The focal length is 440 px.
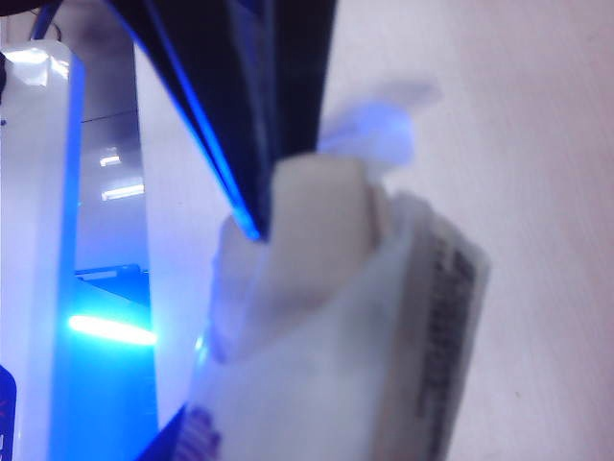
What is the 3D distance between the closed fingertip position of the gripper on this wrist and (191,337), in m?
0.231

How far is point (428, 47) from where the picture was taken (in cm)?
35.4

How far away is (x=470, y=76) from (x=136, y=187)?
3.293ft

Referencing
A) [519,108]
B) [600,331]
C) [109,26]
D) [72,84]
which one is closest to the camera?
[600,331]

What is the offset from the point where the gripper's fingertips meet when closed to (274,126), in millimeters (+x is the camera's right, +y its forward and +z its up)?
(4, -40, 50)

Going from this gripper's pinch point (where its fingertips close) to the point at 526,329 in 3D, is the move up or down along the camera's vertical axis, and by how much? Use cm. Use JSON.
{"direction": "down", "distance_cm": 2.9}

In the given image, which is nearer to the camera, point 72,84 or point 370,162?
point 370,162

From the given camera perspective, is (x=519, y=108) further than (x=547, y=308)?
Yes

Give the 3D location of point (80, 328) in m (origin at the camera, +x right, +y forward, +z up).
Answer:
(-0.285, 0.538, -0.122)

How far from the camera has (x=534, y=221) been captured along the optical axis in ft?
1.010

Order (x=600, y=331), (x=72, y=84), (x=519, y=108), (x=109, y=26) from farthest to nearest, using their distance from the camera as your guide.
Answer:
1. (x=109, y=26)
2. (x=72, y=84)
3. (x=519, y=108)
4. (x=600, y=331)

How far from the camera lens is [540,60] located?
0.340 m

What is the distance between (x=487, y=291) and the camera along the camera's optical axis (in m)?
0.298

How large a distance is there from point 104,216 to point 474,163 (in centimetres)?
105.4

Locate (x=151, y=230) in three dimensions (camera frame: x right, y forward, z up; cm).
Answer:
(-12.4, 33.5, -0.1)

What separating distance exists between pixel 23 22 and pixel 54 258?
133.0 cm

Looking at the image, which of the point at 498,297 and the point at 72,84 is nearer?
the point at 498,297

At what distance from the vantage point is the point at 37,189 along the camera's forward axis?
0.355 meters

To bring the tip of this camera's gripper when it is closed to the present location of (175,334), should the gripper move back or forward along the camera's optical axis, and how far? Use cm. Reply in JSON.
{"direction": "forward", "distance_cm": 21.6}

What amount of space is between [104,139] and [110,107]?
101mm

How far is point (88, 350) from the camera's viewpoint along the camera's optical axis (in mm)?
539

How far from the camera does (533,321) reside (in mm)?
291

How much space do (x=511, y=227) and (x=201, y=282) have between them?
8.87 inches

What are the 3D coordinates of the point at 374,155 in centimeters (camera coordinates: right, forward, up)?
(4.8, 33.4, 5.7)

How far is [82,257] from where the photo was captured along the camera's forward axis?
1114 mm

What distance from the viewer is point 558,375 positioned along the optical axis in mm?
281

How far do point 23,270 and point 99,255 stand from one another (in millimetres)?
834
